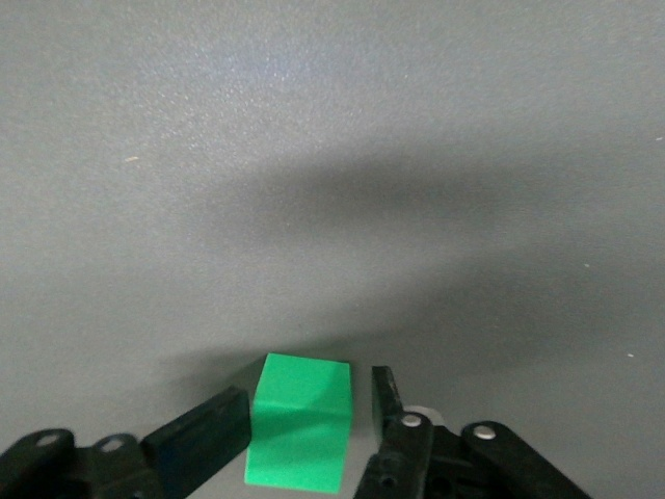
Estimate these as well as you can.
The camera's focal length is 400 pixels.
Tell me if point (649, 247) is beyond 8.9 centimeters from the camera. Yes
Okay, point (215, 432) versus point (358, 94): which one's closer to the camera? Point (215, 432)
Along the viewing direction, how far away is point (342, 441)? 13.8 centimeters
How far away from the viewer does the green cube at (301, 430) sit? 13.8 centimeters
